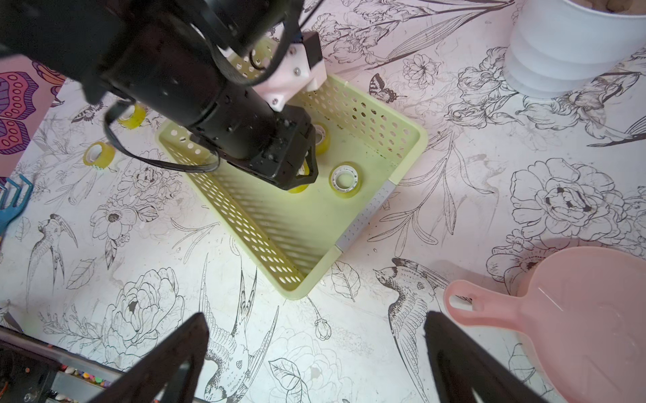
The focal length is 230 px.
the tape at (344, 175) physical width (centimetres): 4.0
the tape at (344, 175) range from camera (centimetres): 31.8
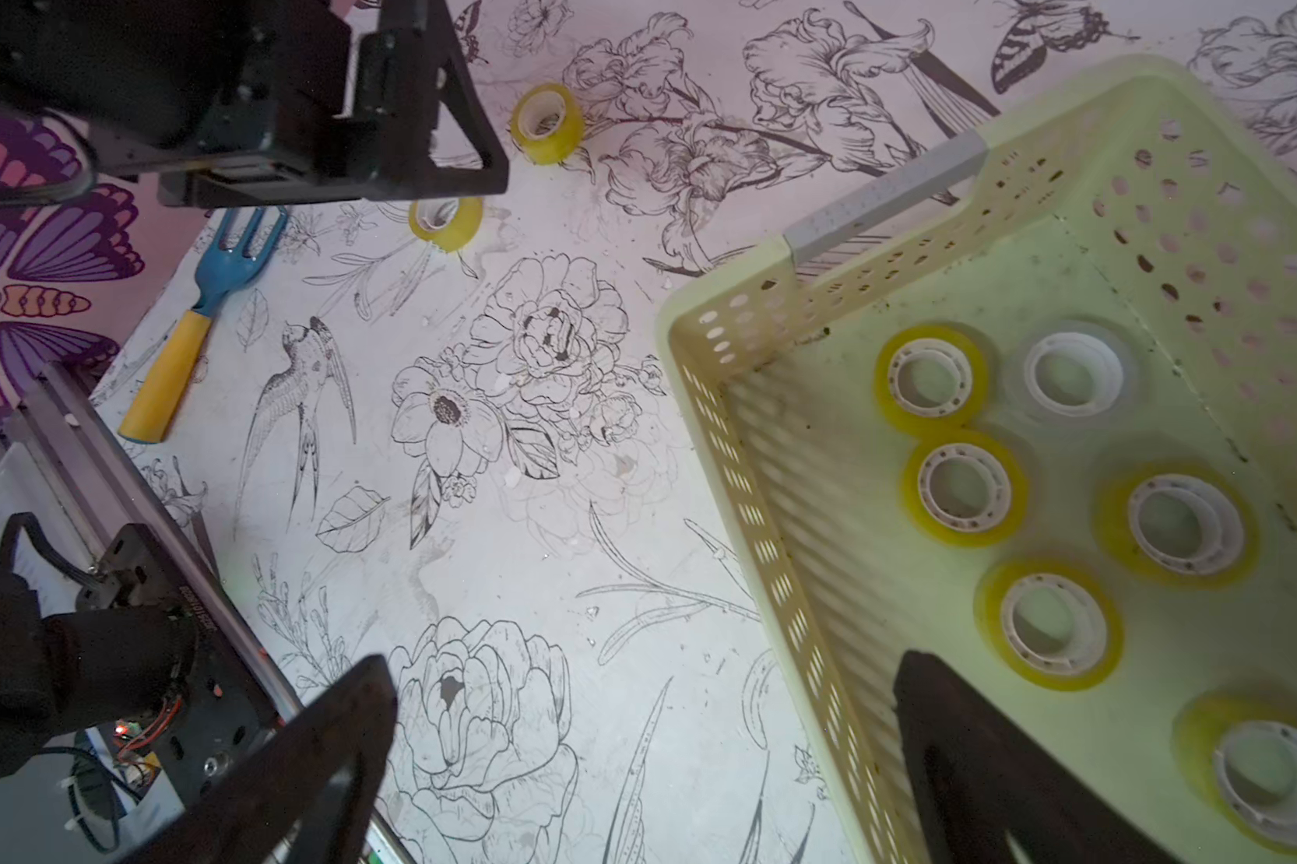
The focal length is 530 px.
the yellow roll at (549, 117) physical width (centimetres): 4.8
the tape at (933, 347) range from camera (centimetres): 25.4
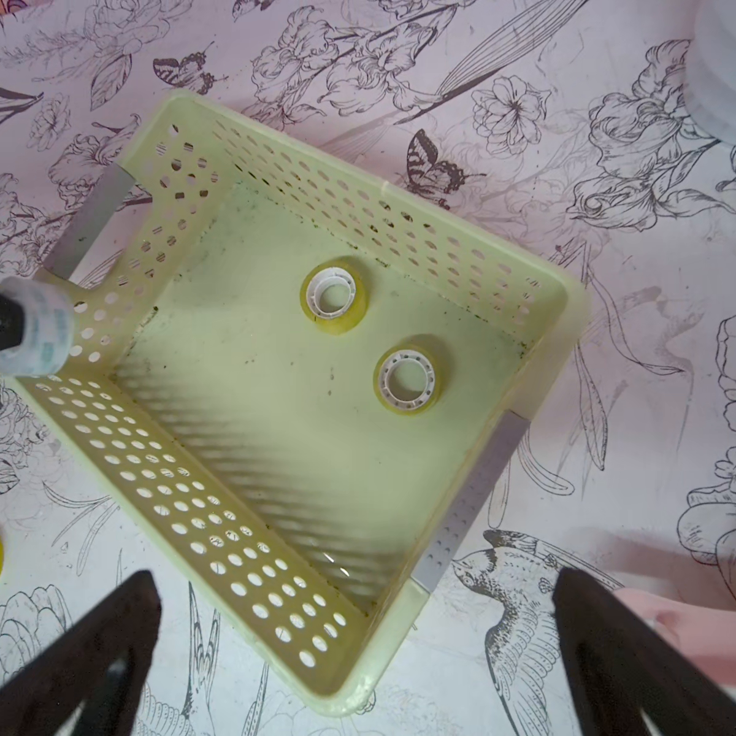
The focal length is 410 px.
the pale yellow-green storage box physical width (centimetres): 21.0
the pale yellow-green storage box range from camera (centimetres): 27.6
